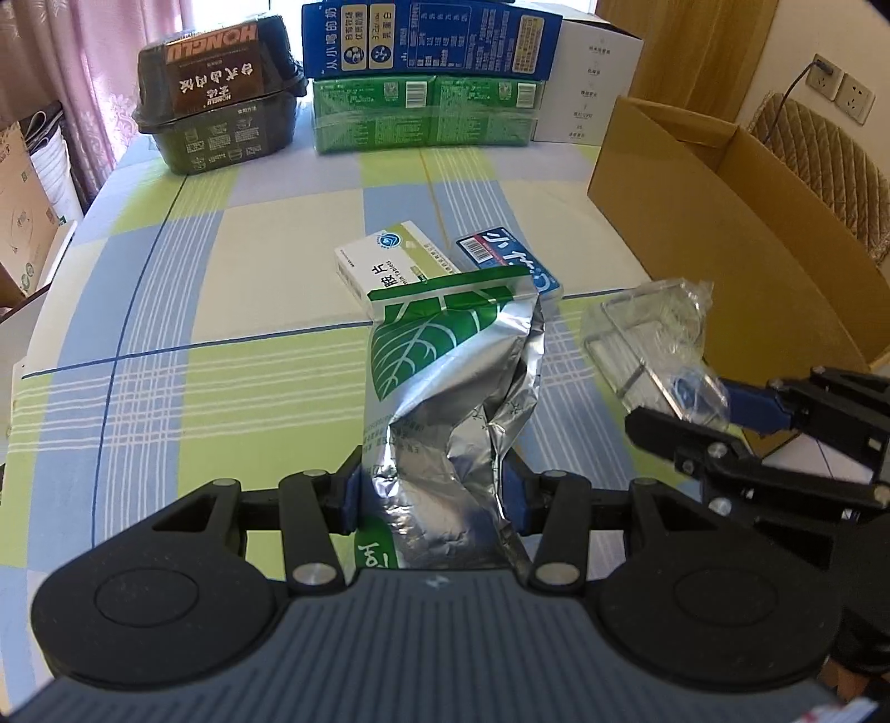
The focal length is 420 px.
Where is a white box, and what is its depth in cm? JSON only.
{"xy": [594, 64], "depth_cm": 40.1}
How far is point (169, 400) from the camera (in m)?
0.25
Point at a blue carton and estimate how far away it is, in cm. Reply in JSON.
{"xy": [347, 38], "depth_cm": 32.4}
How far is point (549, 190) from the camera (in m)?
0.42
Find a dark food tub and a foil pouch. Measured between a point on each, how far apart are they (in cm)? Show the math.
Dark food tub: pixel (251, 129), depth ~ 38.4 cm
Foil pouch: pixel (455, 352), depth ~ 13.9 cm
Difference in the image plane ~ 33.2 cm
Depth difference = 38.4 - 13.9 = 24.5 cm
Straight-line distance = sqrt(difference in the image plane**2 + depth difference**2) = sqrt(33.2**2 + 24.5**2) = 41.3 cm
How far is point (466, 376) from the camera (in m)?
0.14
